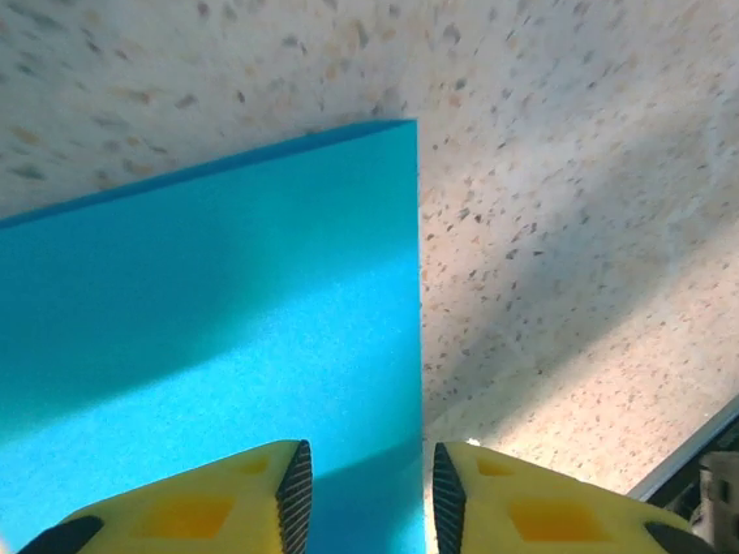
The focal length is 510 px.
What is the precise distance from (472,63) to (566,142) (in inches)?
1.72

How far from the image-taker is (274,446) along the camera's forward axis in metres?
0.08

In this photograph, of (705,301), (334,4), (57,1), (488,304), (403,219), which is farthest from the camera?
(705,301)

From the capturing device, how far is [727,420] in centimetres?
38.2

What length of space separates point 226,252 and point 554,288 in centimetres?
11.4

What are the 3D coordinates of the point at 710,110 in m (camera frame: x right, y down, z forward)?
(0.117, -0.057, 0.173)

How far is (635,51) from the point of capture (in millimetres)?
138

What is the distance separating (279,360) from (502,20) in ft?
0.29

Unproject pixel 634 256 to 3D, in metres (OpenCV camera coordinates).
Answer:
(0.098, -0.008, 0.188)

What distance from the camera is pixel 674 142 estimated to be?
0.555ft

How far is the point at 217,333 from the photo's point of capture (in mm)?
102

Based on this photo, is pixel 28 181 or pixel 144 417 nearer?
pixel 28 181

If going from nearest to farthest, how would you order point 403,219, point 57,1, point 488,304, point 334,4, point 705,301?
point 57,1 → point 334,4 → point 403,219 → point 488,304 → point 705,301

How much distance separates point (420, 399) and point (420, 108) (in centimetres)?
8.4

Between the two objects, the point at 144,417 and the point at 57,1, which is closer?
the point at 57,1

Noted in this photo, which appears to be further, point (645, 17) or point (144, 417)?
point (645, 17)

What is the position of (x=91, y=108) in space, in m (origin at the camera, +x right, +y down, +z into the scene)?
(-0.042, -0.025, 0.075)

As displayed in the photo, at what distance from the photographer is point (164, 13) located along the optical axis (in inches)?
2.96

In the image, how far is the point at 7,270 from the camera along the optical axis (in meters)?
0.08

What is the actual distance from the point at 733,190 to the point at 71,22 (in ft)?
0.78

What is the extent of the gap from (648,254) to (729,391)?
22.3 centimetres

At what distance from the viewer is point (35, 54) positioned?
0.227ft

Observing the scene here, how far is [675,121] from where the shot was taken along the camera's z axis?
16.4 centimetres
